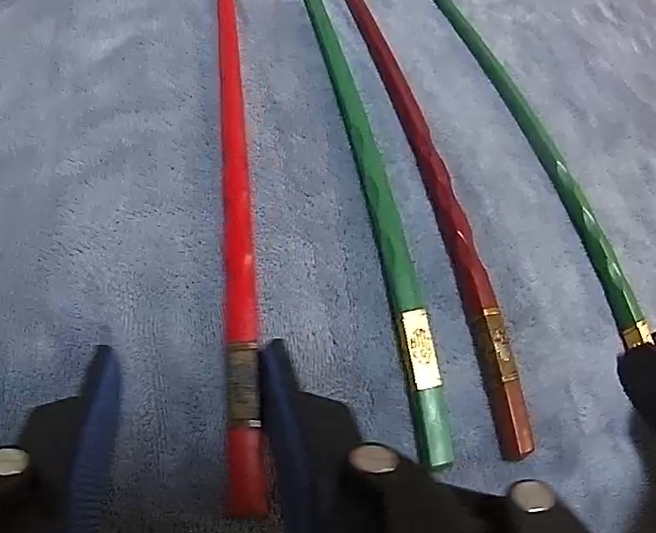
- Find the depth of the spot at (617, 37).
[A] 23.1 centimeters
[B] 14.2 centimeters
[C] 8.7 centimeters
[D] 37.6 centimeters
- A
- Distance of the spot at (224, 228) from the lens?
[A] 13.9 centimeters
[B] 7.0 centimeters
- A
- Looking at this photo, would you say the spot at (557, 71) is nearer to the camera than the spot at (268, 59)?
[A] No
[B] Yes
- A
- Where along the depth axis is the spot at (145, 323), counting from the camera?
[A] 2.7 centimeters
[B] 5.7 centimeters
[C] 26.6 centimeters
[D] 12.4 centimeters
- D
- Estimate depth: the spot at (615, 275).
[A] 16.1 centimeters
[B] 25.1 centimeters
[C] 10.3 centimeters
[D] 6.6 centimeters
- A
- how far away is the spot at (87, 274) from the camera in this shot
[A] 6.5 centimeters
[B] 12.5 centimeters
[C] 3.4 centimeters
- B
